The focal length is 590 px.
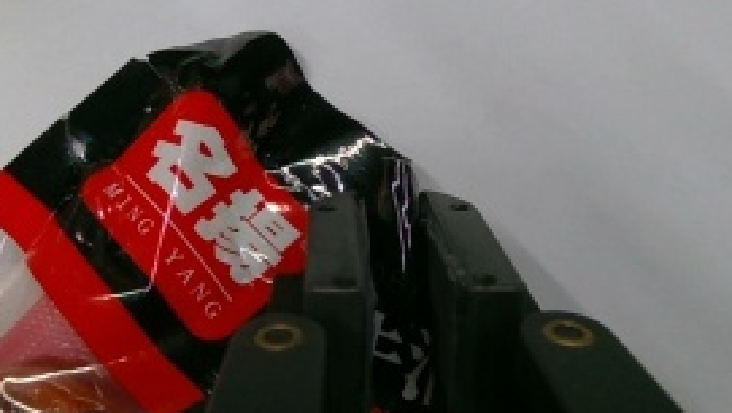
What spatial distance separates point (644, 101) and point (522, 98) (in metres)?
0.026

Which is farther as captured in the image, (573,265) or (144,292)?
(573,265)

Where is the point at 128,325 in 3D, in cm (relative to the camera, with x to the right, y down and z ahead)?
(-3.4, 1.7, 8.1)

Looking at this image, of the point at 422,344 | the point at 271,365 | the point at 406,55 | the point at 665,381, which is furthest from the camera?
the point at 406,55

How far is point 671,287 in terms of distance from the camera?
0.376 ft

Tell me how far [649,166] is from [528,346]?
74 millimetres

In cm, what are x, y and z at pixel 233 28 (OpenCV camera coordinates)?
(-3.1, -4.2, 13.5)

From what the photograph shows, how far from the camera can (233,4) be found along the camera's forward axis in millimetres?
138

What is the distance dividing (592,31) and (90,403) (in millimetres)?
124

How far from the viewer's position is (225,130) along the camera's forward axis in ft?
0.306

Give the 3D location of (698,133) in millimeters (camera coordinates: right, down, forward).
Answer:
(70, -15, 126)

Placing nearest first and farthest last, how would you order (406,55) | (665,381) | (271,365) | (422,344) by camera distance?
1. (271,365)
2. (422,344)
3. (665,381)
4. (406,55)

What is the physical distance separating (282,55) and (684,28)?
0.302 feet

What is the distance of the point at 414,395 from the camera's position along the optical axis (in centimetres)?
8.2

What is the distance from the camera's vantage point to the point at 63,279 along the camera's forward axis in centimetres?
9.6

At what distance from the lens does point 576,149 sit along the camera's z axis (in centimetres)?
12.4

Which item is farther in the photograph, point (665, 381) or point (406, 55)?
point (406, 55)

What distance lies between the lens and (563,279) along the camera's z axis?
0.378 ft

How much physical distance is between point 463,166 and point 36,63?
10.0cm

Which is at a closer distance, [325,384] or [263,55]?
[325,384]

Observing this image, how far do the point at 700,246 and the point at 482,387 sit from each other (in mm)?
69

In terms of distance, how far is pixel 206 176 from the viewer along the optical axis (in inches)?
3.54

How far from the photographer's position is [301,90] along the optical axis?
10.7cm
